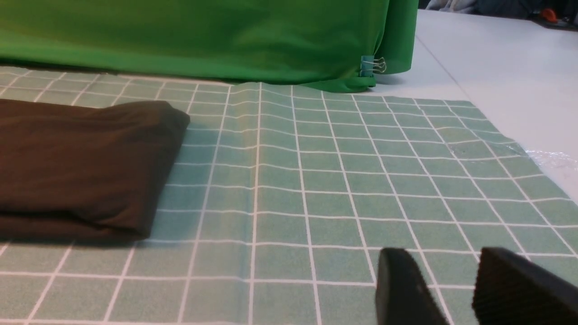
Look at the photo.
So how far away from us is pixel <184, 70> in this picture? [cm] around 62.9 cm
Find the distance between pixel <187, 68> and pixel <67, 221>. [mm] around 360 mm
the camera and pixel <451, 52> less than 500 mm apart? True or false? false
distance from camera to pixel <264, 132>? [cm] around 50.8 cm
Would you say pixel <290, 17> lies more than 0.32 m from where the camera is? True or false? true
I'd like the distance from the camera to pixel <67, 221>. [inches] around 12.9 in
